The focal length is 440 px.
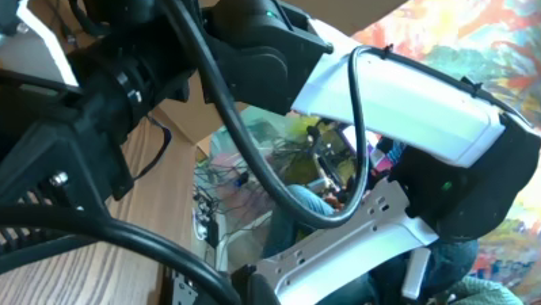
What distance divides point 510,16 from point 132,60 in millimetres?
2577

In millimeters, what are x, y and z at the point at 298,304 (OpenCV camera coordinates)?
(29, 161, 477)

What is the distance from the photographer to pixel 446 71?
246.5 cm

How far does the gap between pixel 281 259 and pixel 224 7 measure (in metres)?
0.299

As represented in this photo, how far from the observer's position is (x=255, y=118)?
2489mm

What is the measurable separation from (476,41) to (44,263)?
8.100 ft

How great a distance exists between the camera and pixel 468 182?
1.264 ft

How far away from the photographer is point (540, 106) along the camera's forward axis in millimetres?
2643

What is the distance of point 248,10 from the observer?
284 millimetres

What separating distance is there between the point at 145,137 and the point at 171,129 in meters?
0.131

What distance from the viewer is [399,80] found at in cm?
32.2

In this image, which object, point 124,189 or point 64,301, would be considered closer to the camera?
point 124,189

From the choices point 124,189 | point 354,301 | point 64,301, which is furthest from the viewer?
point 354,301

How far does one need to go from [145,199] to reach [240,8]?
0.477 metres

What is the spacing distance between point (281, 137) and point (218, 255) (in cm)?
75.6

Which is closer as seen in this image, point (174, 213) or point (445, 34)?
point (174, 213)

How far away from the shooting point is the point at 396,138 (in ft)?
1.171

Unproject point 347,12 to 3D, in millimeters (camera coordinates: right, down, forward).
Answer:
(152, -278, 876)

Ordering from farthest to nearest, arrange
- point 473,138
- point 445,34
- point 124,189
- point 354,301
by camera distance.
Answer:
point 445,34
point 354,301
point 473,138
point 124,189

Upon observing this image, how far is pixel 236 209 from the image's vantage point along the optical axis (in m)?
2.628

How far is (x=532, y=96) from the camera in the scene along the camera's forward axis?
2.605m

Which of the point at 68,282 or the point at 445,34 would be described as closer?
the point at 68,282

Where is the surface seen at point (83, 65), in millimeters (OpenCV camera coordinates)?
(-106, -49, 240)
